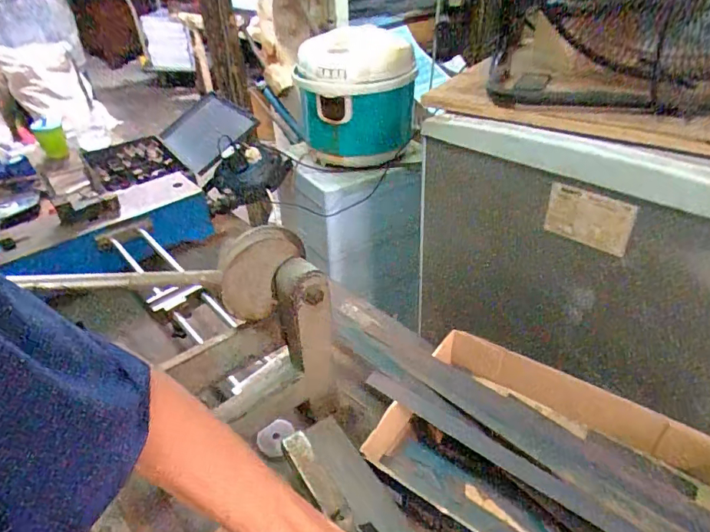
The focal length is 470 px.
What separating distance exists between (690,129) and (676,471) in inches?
15.93

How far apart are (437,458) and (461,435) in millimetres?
44

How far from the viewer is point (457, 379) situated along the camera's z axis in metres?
0.600

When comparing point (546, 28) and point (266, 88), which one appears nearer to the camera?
point (546, 28)

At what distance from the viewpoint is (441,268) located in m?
1.024

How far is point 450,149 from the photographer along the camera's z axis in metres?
0.741

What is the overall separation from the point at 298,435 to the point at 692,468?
17.99 inches

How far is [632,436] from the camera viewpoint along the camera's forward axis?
579 millimetres

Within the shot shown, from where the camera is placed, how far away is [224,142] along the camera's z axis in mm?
1070

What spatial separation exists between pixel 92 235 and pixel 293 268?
0.516 m

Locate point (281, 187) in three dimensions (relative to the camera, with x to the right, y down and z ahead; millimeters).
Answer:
(-171, -182, 1086)

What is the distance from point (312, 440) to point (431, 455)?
0.551 ft

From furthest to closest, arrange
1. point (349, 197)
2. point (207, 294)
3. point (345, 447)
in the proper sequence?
point (349, 197) → point (207, 294) → point (345, 447)

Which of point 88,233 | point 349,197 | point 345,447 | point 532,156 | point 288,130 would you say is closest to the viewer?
point 345,447

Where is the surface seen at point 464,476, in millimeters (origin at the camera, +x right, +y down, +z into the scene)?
(130, 250, 557)

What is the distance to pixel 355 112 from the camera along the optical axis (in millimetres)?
1027

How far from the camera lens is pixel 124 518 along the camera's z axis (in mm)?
413

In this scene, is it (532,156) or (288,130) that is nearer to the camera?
(532,156)

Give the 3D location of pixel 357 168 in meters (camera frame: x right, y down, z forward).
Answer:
(0.005, -0.226, 1.083)

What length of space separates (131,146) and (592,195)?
1116 mm

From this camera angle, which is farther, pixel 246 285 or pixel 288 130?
pixel 288 130

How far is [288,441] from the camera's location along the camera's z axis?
1.631ft

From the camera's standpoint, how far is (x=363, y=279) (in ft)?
4.013
